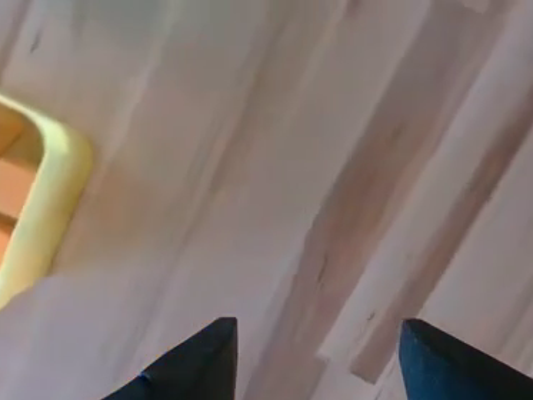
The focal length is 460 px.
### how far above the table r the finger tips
7.5in

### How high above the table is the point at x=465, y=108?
0.0in

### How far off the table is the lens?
11.6in

